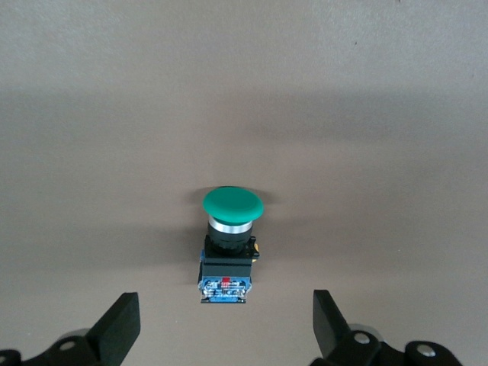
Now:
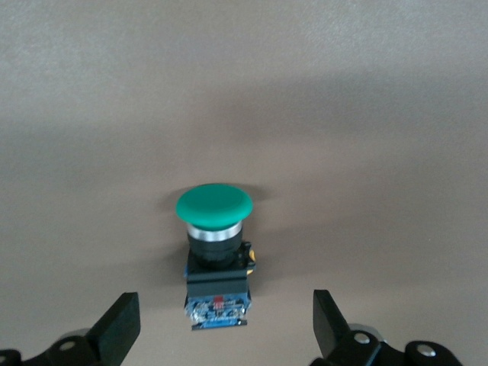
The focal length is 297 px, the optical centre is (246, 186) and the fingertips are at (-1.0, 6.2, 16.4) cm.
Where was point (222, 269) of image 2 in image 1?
[232, 256]
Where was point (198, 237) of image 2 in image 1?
[217, 228]
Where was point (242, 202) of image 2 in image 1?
[255, 206]
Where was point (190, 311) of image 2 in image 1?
[202, 287]
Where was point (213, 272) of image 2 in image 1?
[225, 258]
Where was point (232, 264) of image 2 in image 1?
[240, 253]
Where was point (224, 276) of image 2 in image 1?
[233, 262]
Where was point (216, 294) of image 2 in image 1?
[225, 276]
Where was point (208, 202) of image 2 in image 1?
[228, 202]
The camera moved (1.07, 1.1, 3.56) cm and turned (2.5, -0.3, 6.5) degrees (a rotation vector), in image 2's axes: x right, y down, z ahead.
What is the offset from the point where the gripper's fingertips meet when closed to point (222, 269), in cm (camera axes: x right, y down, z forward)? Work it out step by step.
Same point in image 1: (232, 256)
Lens distortion: small
Corrected for the turn = (232, 256) rotated by (-2.5, 0.3, -6.5) degrees = (242, 271)
Parallax in x = 242 - 222 = 20 px
Pixels from centre = 242 - 246 = -4 px
Depth = (focal length * move right - pixels from centre * move ahead) / parallax = (297 * 1.07 - (-4) * 3.56) / 20 = (317.79 - (-14.24)) / 20 = 332.03 / 20 = 16.6 cm
Right of the camera = (x - centre x) * depth / focal length = (222 - 246) * 16.6 / 297 = -1.3 cm
Down from the camera = (y - centre y) * depth / focal length = (269 - 186) * 16.6 / 297 = 4.6 cm
From the fingertips = (right, down, depth) - fingertips = (-1.3, 4.6, 16.6) - (-1.0, 6.2, 16.4) = (-0.3, -1.6, 0.2) cm
If I closed now, would that point be between the fingertips? maybe
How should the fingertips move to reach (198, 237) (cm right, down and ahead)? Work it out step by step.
Same point in image 1: (217, 228)
Lens distortion: small
Corrected for the turn = (217, 228) rotated by (-2.5, 0.3, -6.5) degrees = (224, 244)
Parallax in x = 224 - 198 = 26 px
Pixels from centre = 224 - 246 = -22 px
Depth = (focal length * move right - pixels from centre * move ahead) / parallax = (297 * 1.07 - (-22) * 3.56) / 26 = (317.79 - (-78.32)) / 26 = 396.11 / 26 = 15.2 cm
Right of the camera = (x - centre x) * depth / focal length = (198 - 246) * 15.2 / 297 = -2.5 cm
Down from the camera = (y - centre y) * depth / focal length = (237 - 186) * 15.2 / 297 = 2.6 cm
From the fingertips = (right, down, depth) - fingertips = (-2.5, 2.6, 15.2) - (-1.0, 6.2, 16.4) = (-1.5, -3.6, -1.2) cm
If I closed now, would that point be between the fingertips? no
